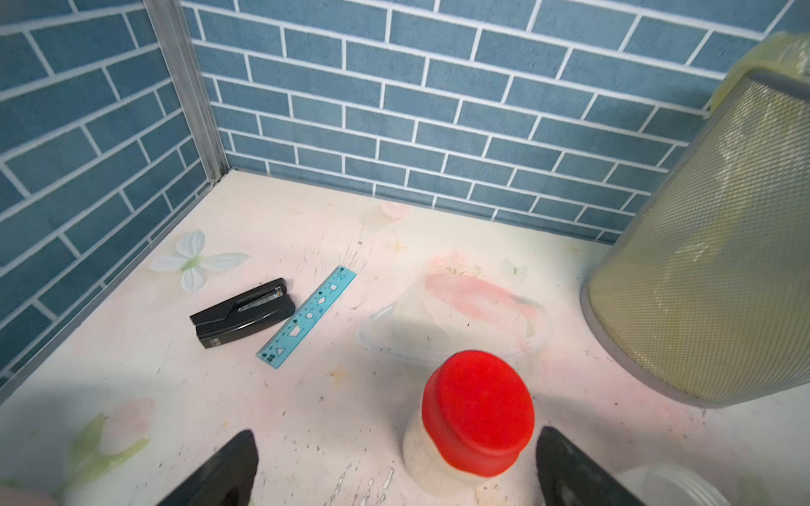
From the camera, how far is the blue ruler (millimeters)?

About 354 millimeters.

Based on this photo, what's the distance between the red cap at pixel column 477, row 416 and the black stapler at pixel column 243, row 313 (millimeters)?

About 269 millimeters.

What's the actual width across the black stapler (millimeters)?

About 45 millimeters.

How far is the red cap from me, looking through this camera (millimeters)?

About 176 millimeters.

